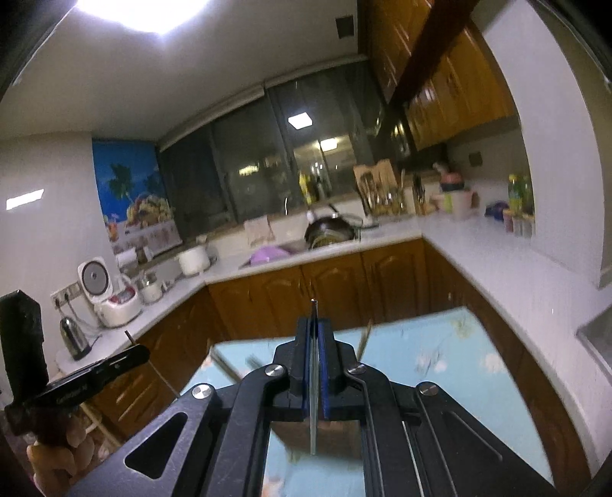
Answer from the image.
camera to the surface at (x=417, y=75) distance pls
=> The depth at the surface at (x=417, y=75) is 3.0 ft.
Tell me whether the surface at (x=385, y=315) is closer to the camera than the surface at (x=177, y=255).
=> yes
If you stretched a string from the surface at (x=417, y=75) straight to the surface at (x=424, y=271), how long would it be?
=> In the real scene, the surface at (x=417, y=75) and the surface at (x=424, y=271) are separated by 3.8 ft, point to point.
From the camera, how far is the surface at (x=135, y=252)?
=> The photo places the surface at (x=135, y=252) at a depth of 5.1 ft.
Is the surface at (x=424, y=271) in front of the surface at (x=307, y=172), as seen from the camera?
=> yes
